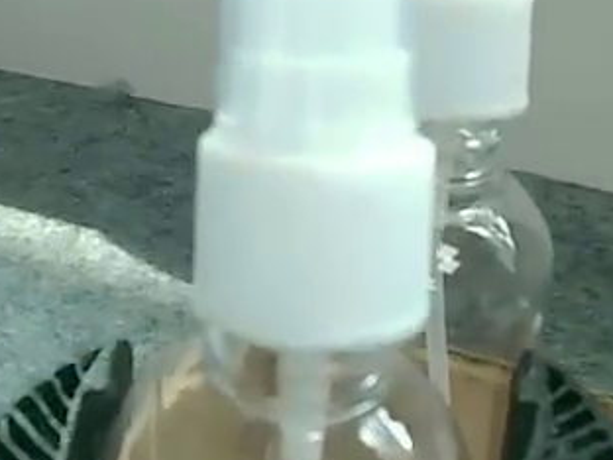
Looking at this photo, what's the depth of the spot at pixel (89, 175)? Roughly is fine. about 31 cm
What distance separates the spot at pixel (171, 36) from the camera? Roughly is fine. about 34 cm
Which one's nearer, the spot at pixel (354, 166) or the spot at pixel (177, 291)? the spot at pixel (354, 166)
